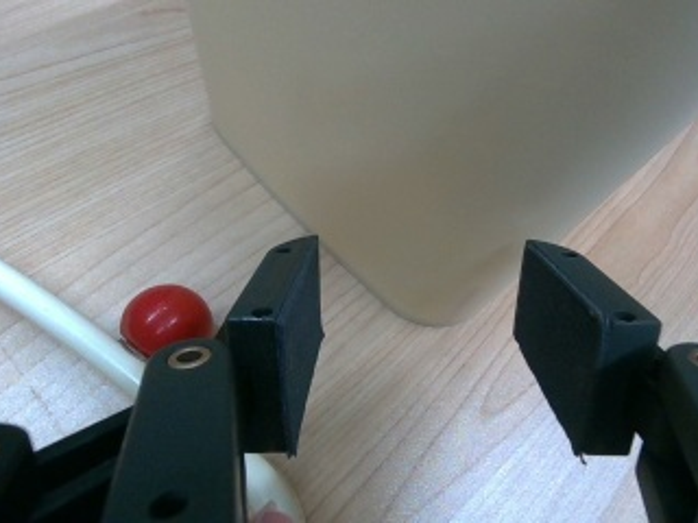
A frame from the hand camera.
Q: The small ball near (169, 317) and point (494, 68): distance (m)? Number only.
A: 0.11
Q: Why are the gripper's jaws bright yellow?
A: They aren't yellow; the gripper's jaws are black.
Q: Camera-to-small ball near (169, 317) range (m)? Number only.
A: 0.14
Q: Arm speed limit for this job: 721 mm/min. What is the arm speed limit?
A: The arm speed limit is 721 mm/min.
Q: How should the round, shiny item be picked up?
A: Close the jaws gently around its middle, since it is smooth and could roll away.
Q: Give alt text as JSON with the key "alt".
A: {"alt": "Open black gripper jaws above a light wooden surface, with a pale box-like object and a small red round object nearby"}
